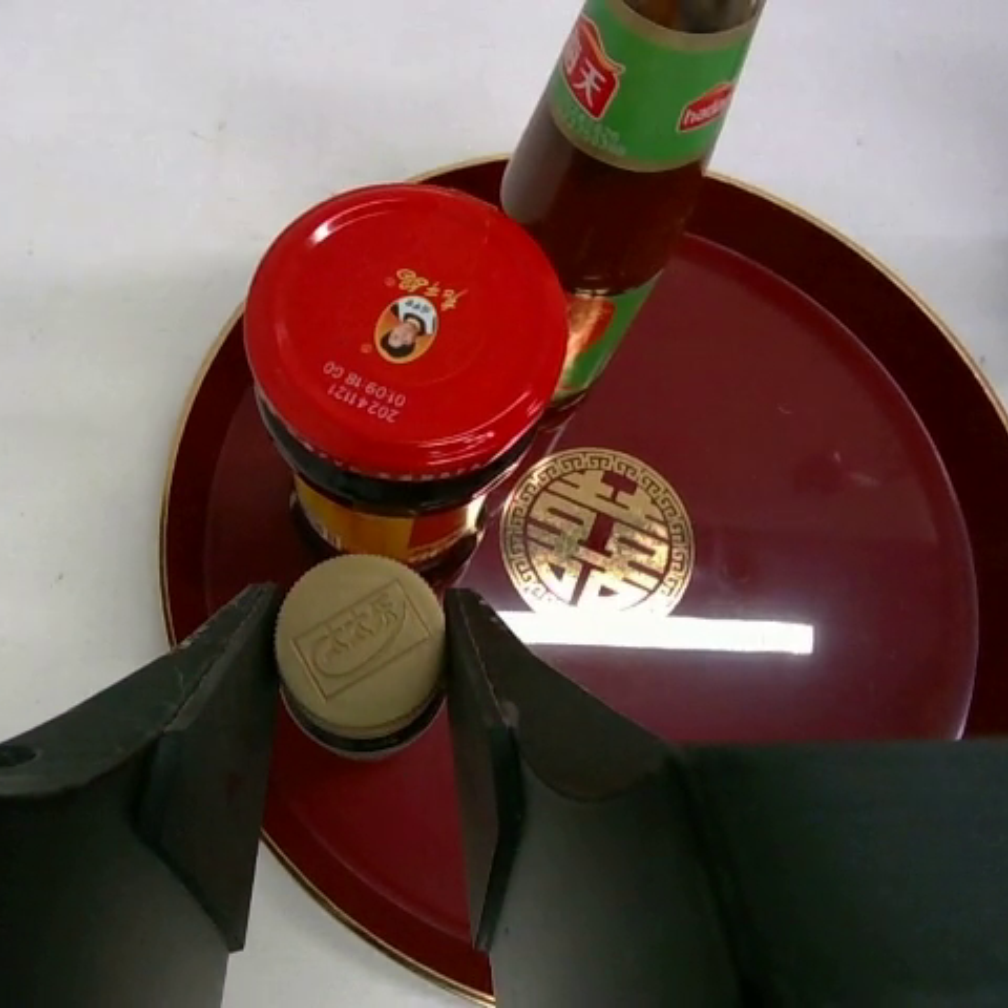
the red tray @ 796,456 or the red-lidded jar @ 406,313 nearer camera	The red-lidded jar.
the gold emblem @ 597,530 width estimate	7 centimeters.
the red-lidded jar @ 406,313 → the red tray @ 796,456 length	21 centimeters.
